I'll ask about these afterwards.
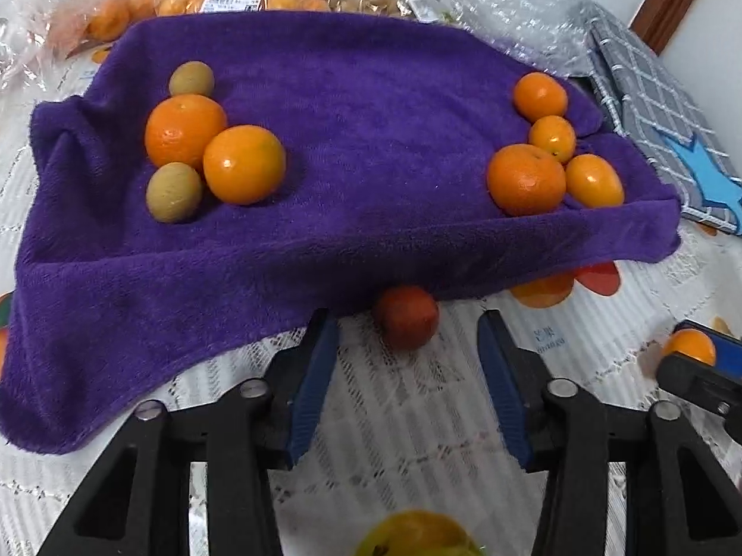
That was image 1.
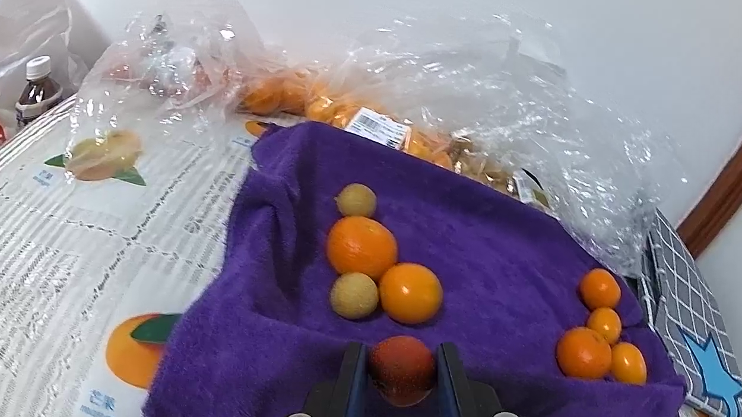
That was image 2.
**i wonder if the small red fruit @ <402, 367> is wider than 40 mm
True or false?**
False

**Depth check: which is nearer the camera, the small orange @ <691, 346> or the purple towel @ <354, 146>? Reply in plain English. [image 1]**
Of the small orange @ <691, 346> and the purple towel @ <354, 146>, the lower depth value goes to the small orange.

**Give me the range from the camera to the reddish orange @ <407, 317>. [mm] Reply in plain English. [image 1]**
Judging by eye, the reddish orange @ <407, 317> is 118 mm from the camera.

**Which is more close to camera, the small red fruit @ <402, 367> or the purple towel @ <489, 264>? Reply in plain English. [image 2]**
Between the small red fruit @ <402, 367> and the purple towel @ <489, 264>, the lens is nearest to the small red fruit.

